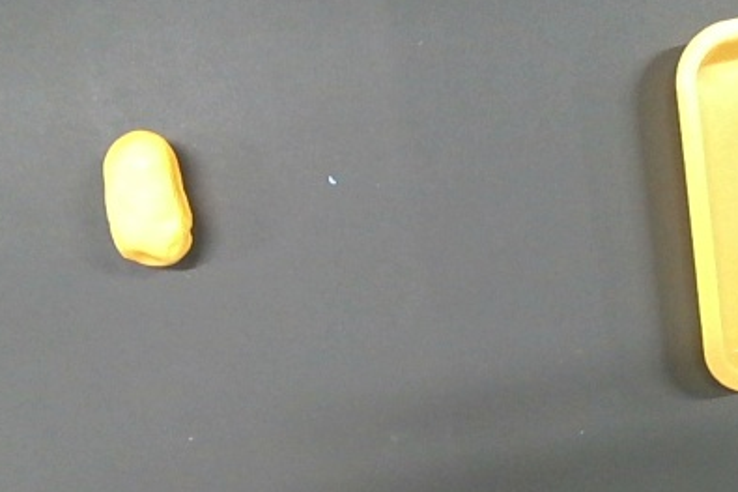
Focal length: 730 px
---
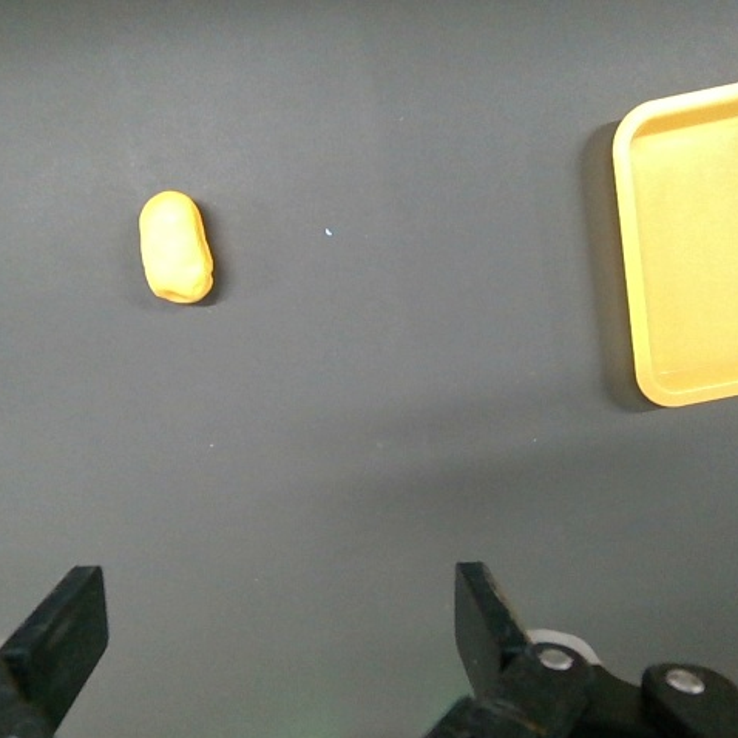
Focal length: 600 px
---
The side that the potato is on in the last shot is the left.
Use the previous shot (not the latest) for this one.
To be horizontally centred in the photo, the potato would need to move right.
